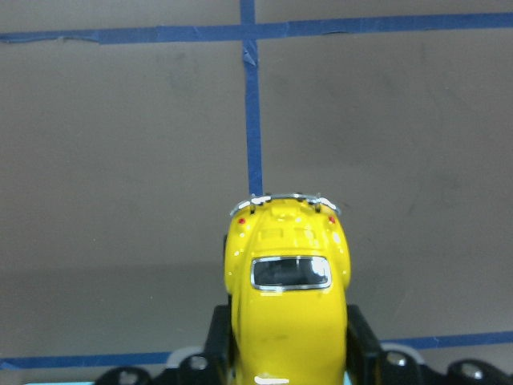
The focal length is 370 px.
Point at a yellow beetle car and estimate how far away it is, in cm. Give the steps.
Position in the image: (287, 262)
Edge pixels: (226, 289), (345, 289)
Apparent size = 345 - 226 = 119 px
Real size: about 4.4 cm
Depth = focal length * real size / apparent size = 370 * 4.4 / 119 = 13.7 cm
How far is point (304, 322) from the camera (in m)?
0.121
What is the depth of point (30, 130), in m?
0.263
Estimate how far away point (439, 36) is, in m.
0.255
